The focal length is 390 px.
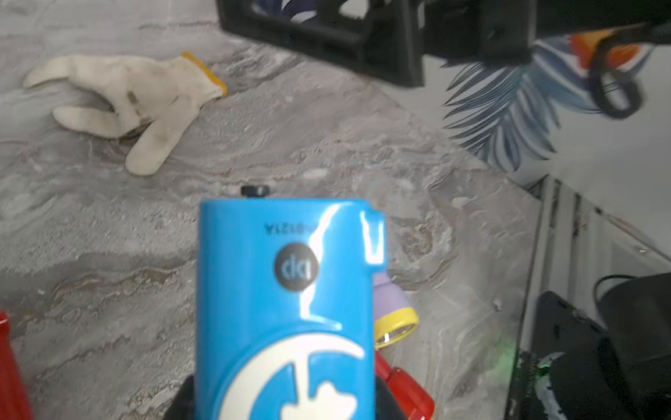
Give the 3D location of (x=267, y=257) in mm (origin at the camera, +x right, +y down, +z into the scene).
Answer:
(-13, 8, 71)

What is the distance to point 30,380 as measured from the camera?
8.92 inches

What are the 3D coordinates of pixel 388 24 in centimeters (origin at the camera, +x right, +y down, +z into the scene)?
(1.7, -5.8, 12.9)

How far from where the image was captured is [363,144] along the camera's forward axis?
1.573 ft

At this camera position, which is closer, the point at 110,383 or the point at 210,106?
the point at 110,383

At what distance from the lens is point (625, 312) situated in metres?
0.293

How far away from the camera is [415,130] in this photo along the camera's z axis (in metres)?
0.538

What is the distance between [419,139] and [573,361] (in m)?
0.283

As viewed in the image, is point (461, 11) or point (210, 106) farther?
point (210, 106)

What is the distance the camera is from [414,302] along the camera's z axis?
37.7 centimetres

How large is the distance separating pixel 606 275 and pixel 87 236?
0.551m

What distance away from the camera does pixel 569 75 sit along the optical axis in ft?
1.677

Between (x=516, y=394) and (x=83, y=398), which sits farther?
(x=516, y=394)

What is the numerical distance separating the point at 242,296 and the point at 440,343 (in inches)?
12.78

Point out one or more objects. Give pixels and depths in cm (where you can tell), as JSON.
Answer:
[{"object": "blue flashlight", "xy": [286, 332], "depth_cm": 7.1}, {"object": "small black nub", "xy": [254, 190]}]

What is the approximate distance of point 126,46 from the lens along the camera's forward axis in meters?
0.416

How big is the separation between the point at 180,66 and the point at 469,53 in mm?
367

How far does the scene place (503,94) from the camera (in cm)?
55.9
